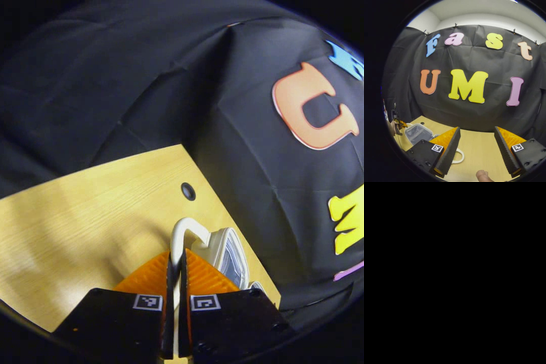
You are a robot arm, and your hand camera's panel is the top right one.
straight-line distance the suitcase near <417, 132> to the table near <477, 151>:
0.56 m.
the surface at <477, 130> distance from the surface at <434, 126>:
0.46 m.
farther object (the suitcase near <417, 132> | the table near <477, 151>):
The suitcase.
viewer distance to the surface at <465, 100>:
0.71 m.
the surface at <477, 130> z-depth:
0.72 m.
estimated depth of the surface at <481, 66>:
0.66 m.
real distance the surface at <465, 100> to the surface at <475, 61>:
0.41 m.
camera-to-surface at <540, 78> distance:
0.50 m.
